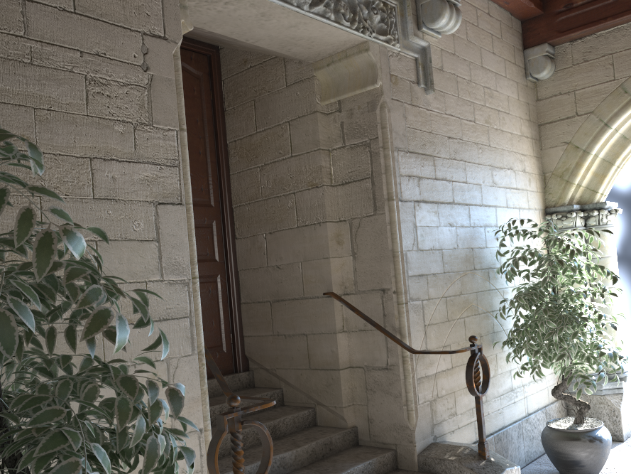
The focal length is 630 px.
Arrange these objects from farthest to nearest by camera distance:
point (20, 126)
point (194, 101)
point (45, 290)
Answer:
point (194, 101) → point (20, 126) → point (45, 290)

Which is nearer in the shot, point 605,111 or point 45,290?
point 45,290

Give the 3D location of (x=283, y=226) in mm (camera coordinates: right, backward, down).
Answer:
(-187, -3698, -61)

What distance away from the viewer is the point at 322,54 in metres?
3.43

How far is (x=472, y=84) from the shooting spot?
4.10 m

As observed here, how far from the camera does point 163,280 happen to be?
219 cm

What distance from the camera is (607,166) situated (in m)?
4.66

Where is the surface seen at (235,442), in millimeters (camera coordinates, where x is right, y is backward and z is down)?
(-251, -1947, 643)

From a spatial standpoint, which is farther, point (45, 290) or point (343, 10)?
point (343, 10)

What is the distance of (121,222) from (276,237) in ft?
5.55

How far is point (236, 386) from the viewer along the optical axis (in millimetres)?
3798

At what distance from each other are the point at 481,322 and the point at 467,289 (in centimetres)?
25

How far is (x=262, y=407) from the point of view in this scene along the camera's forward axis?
2035mm

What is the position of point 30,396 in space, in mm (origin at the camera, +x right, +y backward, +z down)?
(-507, -1115, 283)

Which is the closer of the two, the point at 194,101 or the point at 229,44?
the point at 229,44

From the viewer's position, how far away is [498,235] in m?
4.15

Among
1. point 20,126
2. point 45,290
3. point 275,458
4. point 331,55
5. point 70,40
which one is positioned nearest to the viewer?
point 45,290

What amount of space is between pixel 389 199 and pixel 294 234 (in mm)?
637

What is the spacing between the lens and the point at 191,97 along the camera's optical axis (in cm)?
391

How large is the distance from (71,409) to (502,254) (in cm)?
334

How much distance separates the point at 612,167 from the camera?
4.63 metres

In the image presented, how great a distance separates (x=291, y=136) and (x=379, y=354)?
1336 millimetres

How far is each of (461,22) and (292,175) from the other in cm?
154
